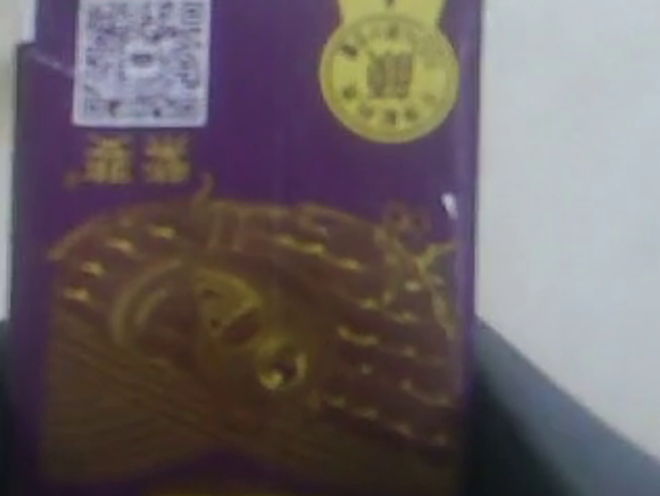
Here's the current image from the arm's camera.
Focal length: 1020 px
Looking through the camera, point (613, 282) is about 26.6 centimeters away.
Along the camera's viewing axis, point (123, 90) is 10.0 centimeters out.
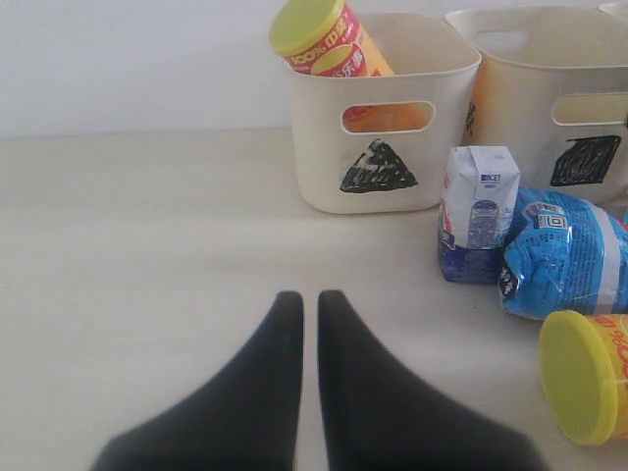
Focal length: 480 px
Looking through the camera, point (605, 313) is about 30.8 centimeters away.
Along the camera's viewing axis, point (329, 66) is 39.8 centimeters out.
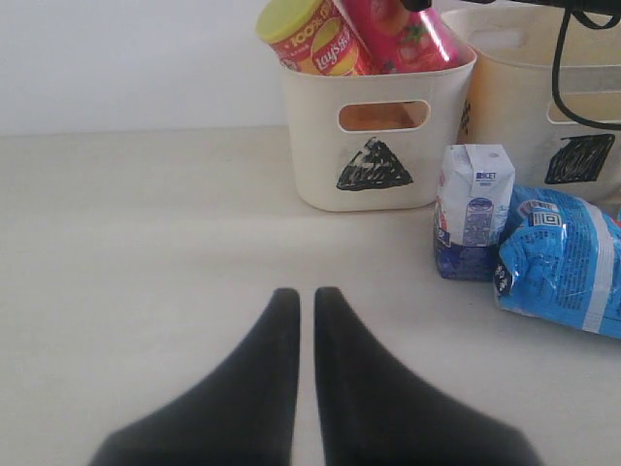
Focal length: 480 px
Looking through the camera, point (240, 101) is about 66.8 centimeters away.
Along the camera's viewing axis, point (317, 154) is 44.6 centimeters out.
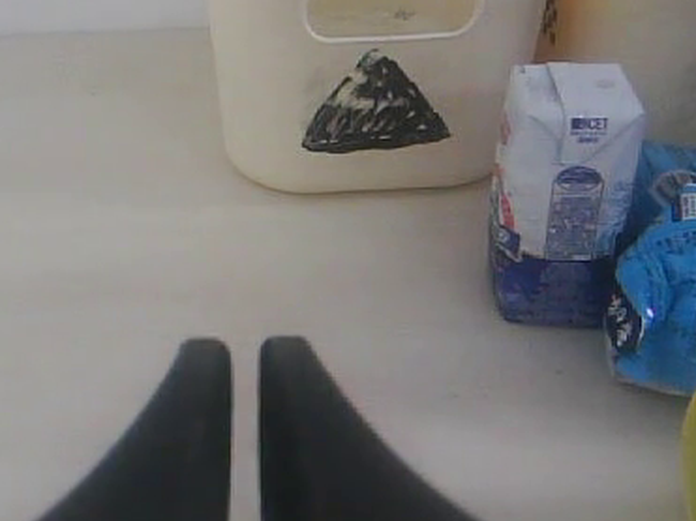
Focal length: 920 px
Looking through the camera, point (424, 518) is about 7.7 centimeters away.
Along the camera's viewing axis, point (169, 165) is 51.2 centimeters out.
